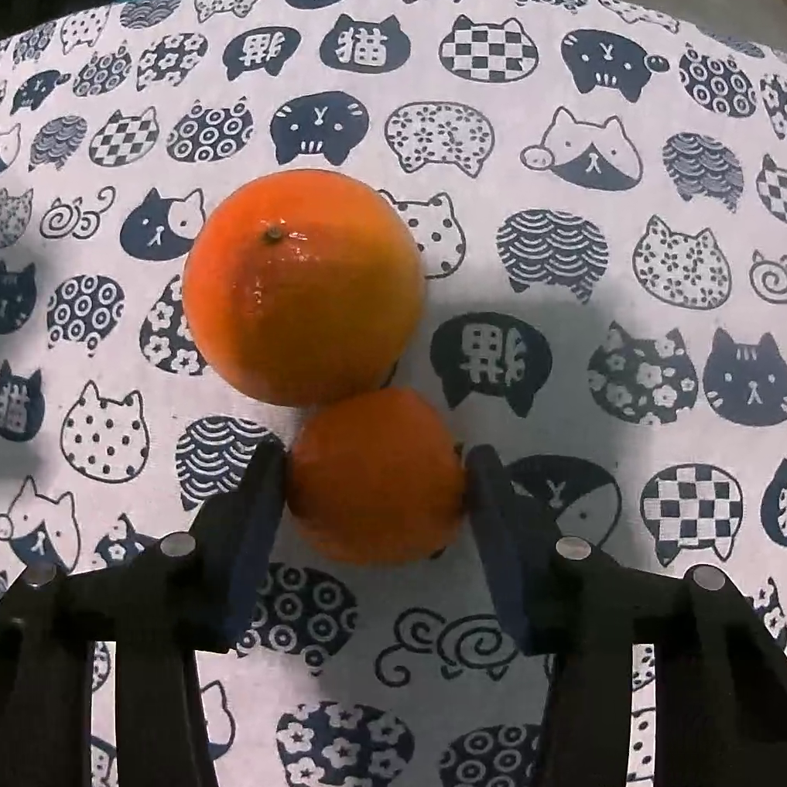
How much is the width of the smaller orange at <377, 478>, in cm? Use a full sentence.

The breadth of the smaller orange at <377, 478> is about 4.1cm.

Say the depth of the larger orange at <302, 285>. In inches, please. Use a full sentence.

Measured from the camera, the larger orange at <302, 285> is 4.2in away.

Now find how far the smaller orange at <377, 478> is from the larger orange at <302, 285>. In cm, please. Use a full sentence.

In the real scene, the larger orange at <302, 285> and the smaller orange at <377, 478> are separated by 4.6cm, point to point.

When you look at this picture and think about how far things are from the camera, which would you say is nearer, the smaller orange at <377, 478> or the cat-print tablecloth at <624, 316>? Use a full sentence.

Comparing the smaller orange at <377, 478> and the cat-print tablecloth at <624, 316>, the smaller distance from the camera belongs to the smaller orange.

